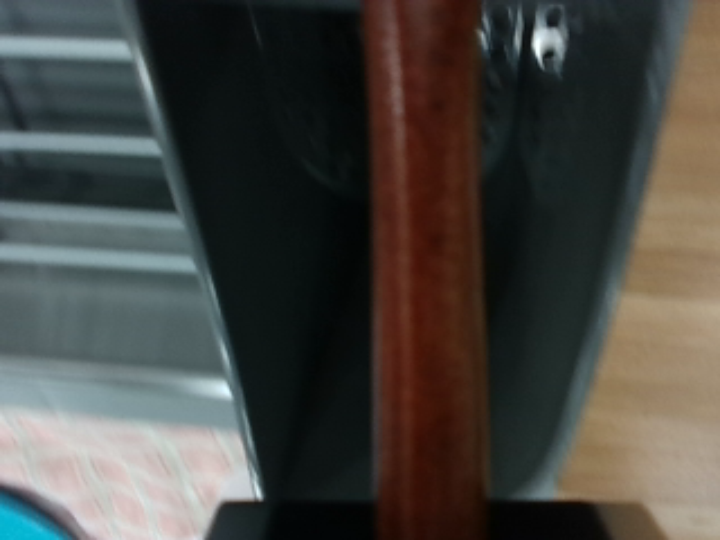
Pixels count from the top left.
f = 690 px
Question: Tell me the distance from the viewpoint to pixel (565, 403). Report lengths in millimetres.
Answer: Looks like 100mm.

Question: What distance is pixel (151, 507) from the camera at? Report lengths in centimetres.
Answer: Roughly 27.3cm.

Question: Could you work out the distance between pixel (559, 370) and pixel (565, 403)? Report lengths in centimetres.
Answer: Straight line: 0.6cm.

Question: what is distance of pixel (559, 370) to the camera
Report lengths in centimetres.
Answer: It's about 10.5cm away.

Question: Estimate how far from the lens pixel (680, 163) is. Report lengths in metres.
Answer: 0.248m.

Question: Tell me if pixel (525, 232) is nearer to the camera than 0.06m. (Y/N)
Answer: N

